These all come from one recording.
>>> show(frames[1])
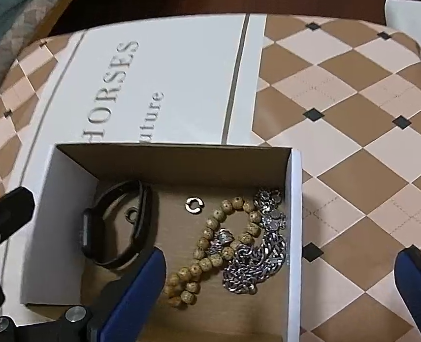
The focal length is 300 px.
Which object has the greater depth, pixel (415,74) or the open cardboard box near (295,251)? pixel (415,74)
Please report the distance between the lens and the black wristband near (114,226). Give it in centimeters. 24.7
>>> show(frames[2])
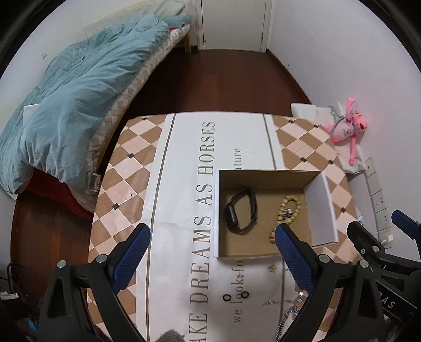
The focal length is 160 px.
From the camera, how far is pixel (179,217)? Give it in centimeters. 26.4
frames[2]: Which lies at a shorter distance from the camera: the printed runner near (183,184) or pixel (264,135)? printed runner near (183,184)
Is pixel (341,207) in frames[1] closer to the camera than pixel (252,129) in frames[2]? yep
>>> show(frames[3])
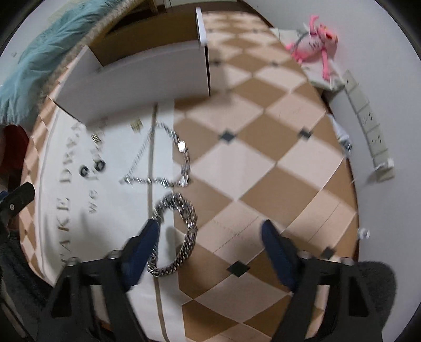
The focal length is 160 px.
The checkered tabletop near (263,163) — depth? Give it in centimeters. 14.2
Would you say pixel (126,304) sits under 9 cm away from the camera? yep
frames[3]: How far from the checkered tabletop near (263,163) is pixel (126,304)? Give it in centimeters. 14.2
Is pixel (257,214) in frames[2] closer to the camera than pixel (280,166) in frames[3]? nope
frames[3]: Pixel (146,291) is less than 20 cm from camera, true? yep
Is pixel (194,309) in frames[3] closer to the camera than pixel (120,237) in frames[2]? yep
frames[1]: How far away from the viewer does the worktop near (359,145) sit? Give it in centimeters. 23.2
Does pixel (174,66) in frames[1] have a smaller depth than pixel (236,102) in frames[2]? yep
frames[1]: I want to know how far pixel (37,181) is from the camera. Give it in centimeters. 28.6
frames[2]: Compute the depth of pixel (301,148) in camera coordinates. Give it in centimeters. 32.7
